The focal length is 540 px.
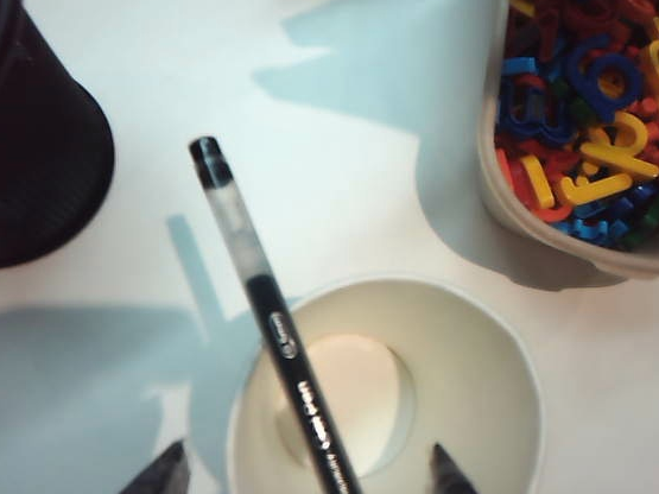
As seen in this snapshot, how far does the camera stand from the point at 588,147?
0.216 m

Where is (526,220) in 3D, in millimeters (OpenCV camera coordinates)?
(66, -9, 176)

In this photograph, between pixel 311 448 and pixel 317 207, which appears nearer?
pixel 311 448

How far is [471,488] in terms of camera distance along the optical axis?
8.3cm

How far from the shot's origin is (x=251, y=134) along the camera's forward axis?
22.4 cm

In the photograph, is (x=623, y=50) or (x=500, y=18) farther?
(x=623, y=50)

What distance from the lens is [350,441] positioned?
19.8 centimetres

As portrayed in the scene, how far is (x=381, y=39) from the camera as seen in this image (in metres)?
0.241

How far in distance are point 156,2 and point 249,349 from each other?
15.0cm

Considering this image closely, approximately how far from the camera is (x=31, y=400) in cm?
19.5

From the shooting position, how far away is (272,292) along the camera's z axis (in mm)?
119

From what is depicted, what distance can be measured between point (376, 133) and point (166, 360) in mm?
124

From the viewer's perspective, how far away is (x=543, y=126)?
8.14 inches

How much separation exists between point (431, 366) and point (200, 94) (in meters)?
0.143

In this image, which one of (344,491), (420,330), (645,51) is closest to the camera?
(344,491)

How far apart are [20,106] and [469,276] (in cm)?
16.5

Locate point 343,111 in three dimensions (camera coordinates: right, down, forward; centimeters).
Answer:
(0.6, -5.8, 23.1)

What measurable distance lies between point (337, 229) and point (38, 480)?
13.7 cm

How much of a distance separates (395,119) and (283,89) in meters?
0.050

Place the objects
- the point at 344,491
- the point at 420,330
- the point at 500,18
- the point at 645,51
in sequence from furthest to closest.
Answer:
the point at 645,51, the point at 500,18, the point at 420,330, the point at 344,491

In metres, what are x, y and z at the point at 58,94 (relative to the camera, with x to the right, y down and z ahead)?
(-0.081, -0.046, 0.168)

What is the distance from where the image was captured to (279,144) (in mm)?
225
